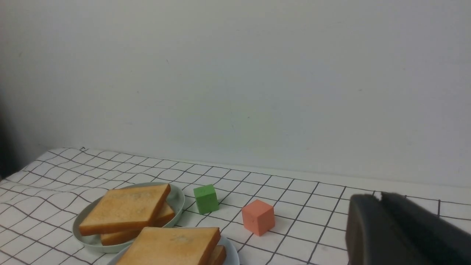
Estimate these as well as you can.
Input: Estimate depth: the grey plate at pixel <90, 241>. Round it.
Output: 53 cm
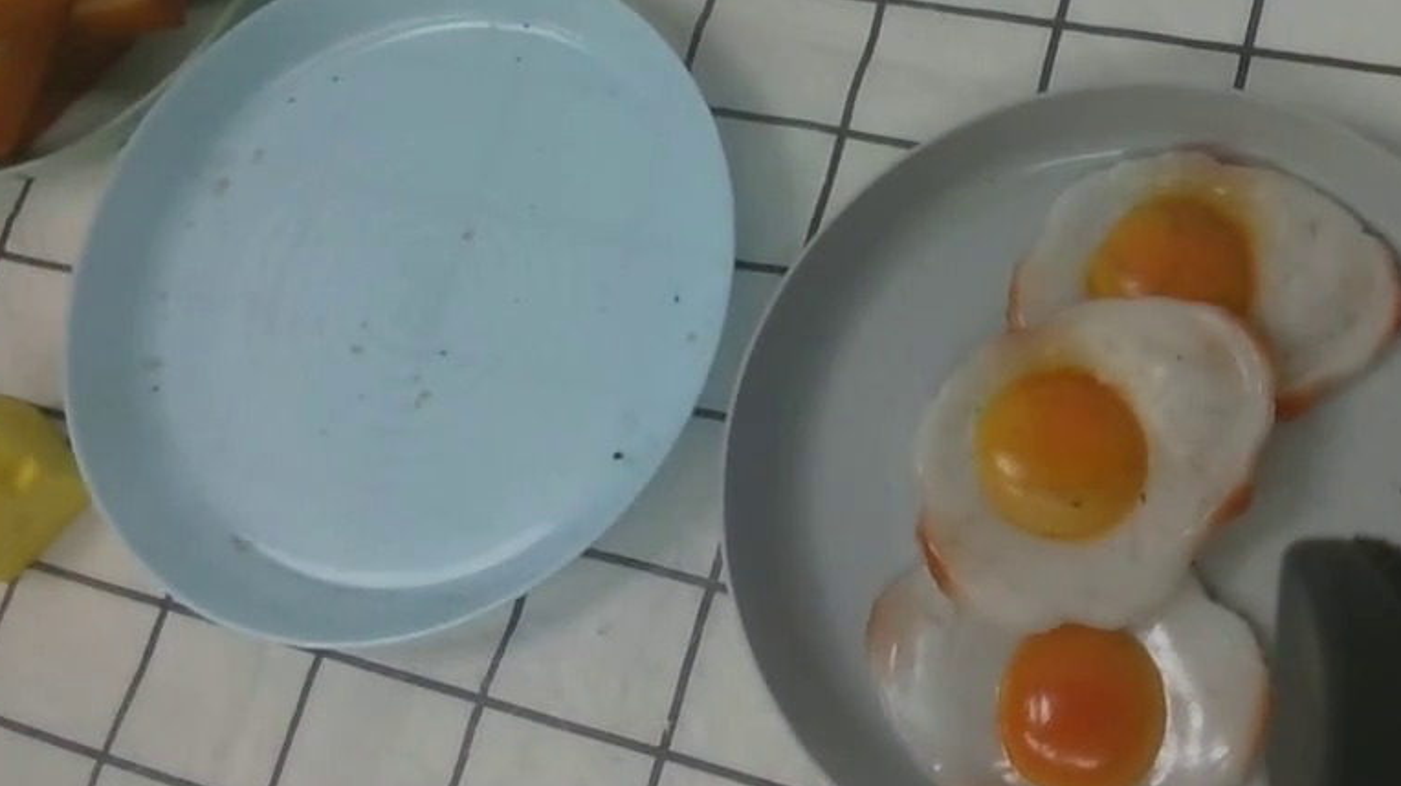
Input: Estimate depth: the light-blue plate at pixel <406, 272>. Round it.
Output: 45 cm
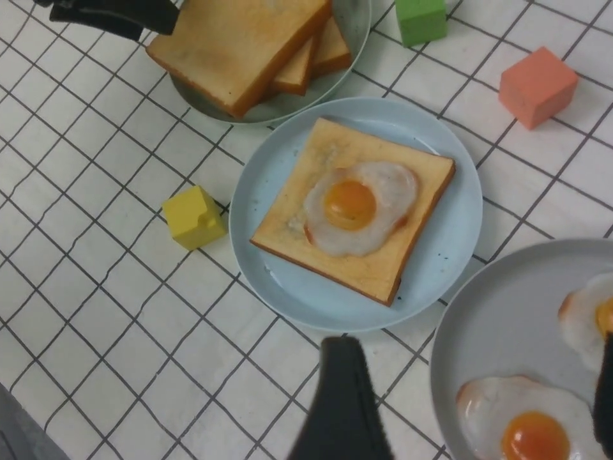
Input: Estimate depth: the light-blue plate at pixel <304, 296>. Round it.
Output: 44 cm
